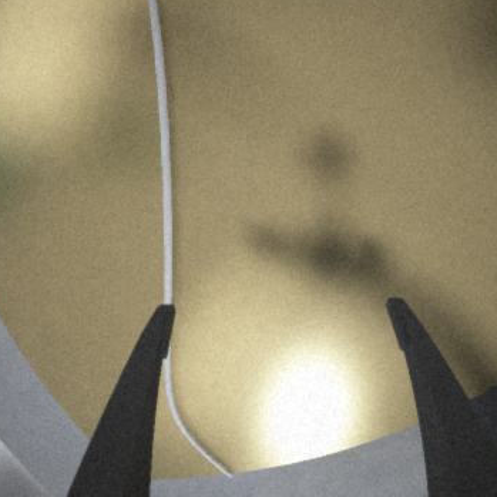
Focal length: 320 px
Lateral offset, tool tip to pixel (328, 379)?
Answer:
right by 1.6 in
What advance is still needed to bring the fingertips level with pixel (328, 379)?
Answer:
around 0.5 in
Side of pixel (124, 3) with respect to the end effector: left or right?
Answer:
left
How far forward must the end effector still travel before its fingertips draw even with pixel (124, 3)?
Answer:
around 6.4 in
